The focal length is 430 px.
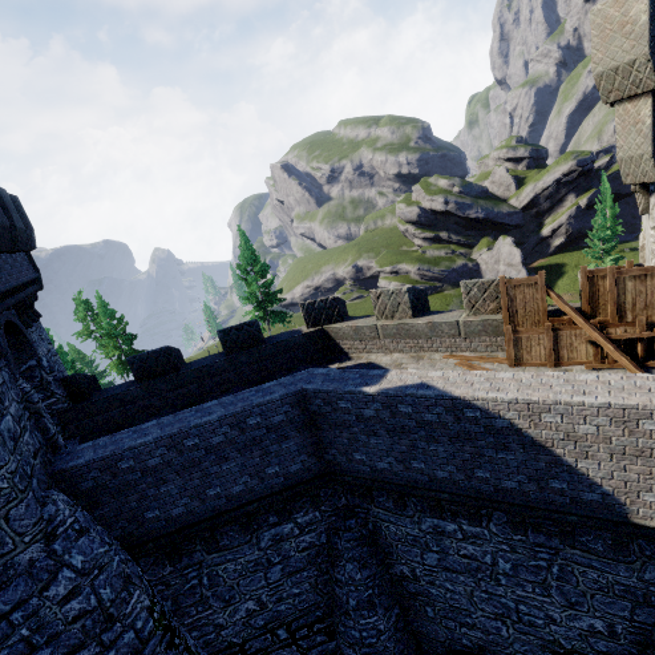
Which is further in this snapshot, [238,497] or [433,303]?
[433,303]

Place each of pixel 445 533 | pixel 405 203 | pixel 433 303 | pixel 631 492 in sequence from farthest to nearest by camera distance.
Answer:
pixel 405 203 → pixel 433 303 → pixel 445 533 → pixel 631 492

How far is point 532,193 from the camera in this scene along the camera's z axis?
196 feet

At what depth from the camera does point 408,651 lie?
12532 mm

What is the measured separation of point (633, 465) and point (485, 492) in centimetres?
294

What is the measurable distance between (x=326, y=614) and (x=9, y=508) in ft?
31.7

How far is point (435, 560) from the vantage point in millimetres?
11232

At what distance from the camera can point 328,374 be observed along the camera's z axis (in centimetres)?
1087

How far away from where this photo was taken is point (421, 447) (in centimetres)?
928

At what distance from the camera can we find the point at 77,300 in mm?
51981

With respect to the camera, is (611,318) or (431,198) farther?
(431,198)

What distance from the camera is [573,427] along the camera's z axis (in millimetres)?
7214

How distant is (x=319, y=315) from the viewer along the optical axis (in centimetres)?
1477

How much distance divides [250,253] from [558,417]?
134ft

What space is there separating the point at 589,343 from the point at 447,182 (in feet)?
193

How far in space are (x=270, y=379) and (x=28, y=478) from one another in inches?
277

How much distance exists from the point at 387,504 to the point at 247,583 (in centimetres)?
483

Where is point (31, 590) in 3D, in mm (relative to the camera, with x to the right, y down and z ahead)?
(-5344, 4798, 8064)

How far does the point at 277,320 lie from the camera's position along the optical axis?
47756 millimetres

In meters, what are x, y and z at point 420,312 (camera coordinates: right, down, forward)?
(3.03, -0.46, 13.45)

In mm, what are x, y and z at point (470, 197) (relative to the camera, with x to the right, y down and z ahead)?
(21468, -19248, 62097)

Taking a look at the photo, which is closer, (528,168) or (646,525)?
(646,525)

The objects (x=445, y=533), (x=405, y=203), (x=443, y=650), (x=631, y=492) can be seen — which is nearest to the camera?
(x=631, y=492)
